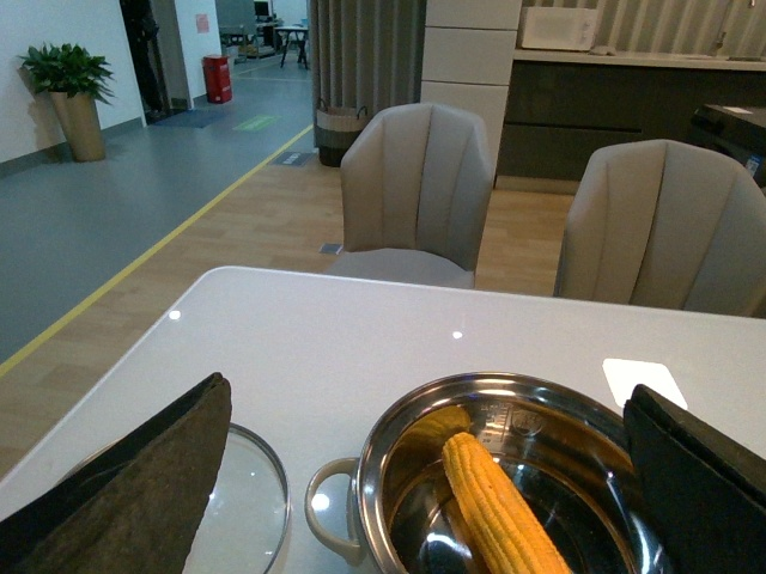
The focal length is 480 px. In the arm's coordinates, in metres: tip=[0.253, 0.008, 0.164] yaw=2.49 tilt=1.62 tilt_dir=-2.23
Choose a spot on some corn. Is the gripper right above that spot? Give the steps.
Corn: pixel (515, 544)
Going straight down, the gripper lands: below the picture
Gap right in the picture ≈ 0.091 m
Gap up in the picture ≈ 0.133 m
Picture right, in the arm's axes = (cos(yaw), sin(yaw)) = (cos(2.49), sin(2.49)) = (-0.795, 0.606)
Picture up, in the arm's axes = (-sin(yaw), cos(yaw)) = (-0.606, -0.795)
Move = gap right · picture right + gap up · picture up = 0.091 · (-0.795, 0.606) + 0.133 · (-0.606, -0.795) = (-0.153, -0.051) m
Goal = tip + move = (0.253, 0.008) + (-0.153, -0.051) = (0.100, -0.043) m
Length of the move = √((-0.153)² + (-0.051)²) = 0.161 m
Lined up (within 0.02 m)? 0.161 ≥ 0.02, so no
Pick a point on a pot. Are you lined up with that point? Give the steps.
Pot: pixel (557, 441)
Going straight down, the gripper lands: below the picture
Gap right in the picture ≈ 0.150 m
Gap up in the picture ≈ 0.225 m
Picture right, in the arm's axes = (cos(yaw), sin(yaw)) = (cos(2.49), sin(2.49)) = (-0.795, 0.606)
Picture up, in the arm's axes = (-sin(yaw), cos(yaw)) = (-0.606, -0.795)
Move = gap right · picture right + gap up · picture up = 0.150 · (-0.795, 0.606) + 0.225 · (-0.606, -0.795) = (-0.256, -0.088) m
Goal = tip + move = (0.253, 0.008) + (-0.256, -0.088) = (-0.003, -0.080) m
Length of the move = √((-0.256)² + (-0.088)²) = 0.271 m
Lined up (within 0.02 m)? 0.271 ≥ 0.02, so no
